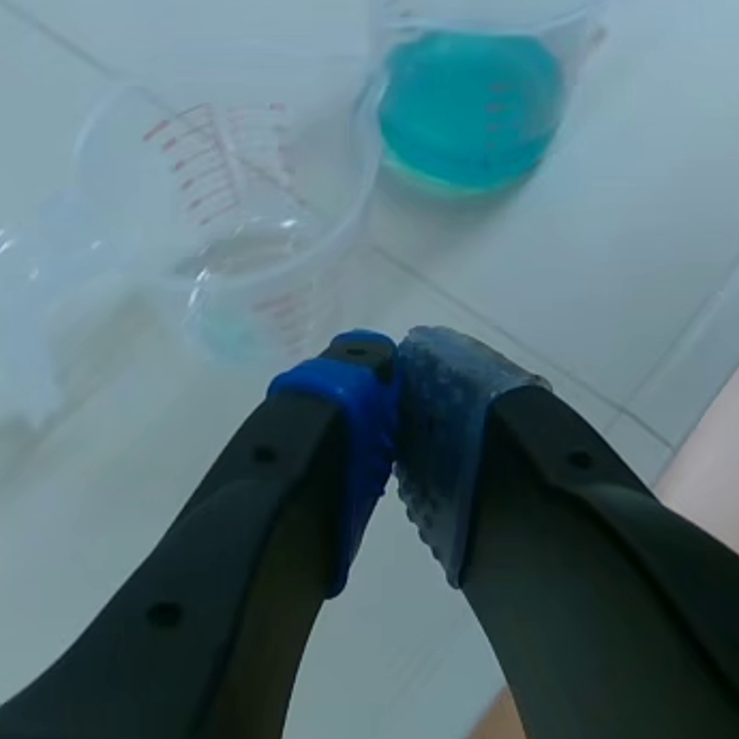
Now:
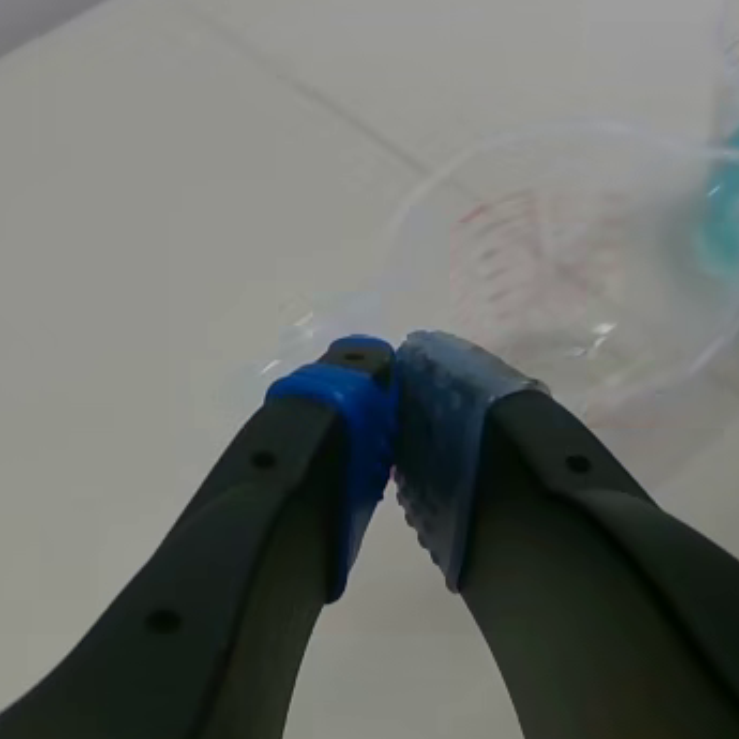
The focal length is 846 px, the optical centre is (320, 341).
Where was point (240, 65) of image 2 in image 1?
out of view
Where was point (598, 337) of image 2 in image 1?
[289, 233]
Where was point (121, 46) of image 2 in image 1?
out of view
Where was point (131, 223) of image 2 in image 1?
out of view
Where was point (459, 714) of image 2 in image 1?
hidden
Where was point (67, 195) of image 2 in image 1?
out of view
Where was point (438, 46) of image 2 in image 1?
out of view
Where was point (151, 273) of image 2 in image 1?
out of view
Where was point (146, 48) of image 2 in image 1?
out of view
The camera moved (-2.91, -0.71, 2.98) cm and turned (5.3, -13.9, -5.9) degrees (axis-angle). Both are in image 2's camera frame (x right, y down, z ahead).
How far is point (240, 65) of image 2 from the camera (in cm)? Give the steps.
Same point in image 1: out of view, so can't triangulate
Depth: about 45.3 cm
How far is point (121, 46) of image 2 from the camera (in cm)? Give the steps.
Same point in image 1: out of view, so can't triangulate
Depth: about 48.5 cm
